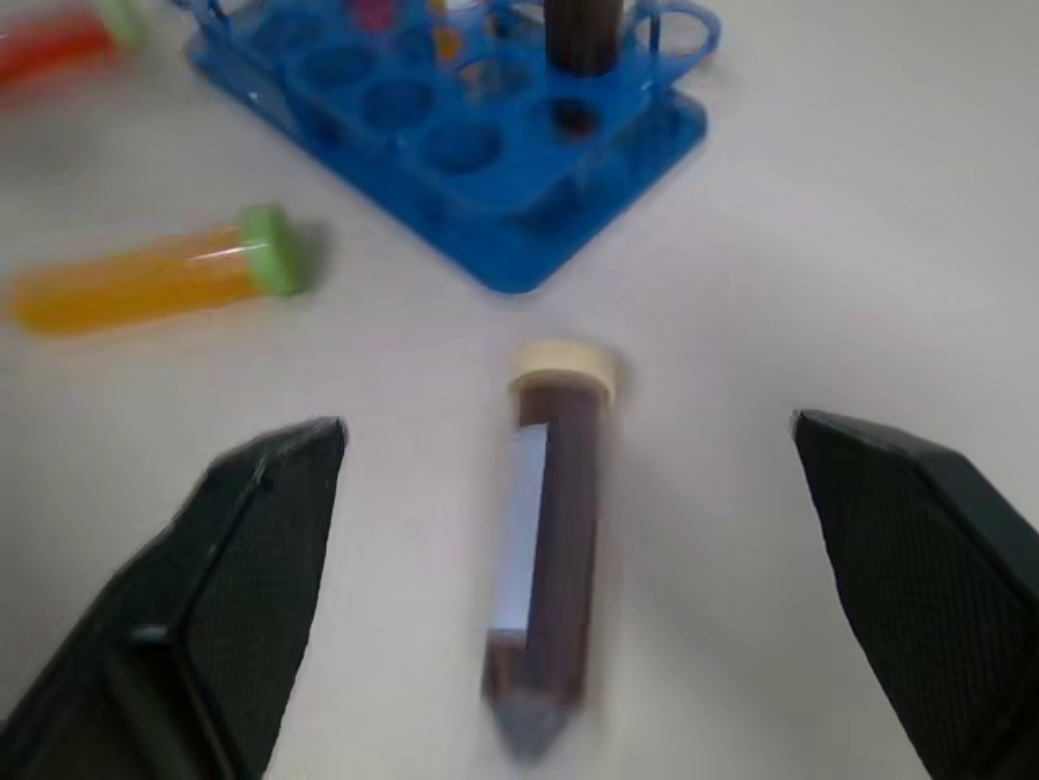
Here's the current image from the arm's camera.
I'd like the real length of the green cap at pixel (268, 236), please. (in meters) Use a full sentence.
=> End to end, the green cap at pixel (268, 236) spans about 0.034 m.
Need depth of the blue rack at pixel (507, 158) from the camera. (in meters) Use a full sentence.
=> Measured from the camera, the blue rack at pixel (507, 158) is 0.217 m away.
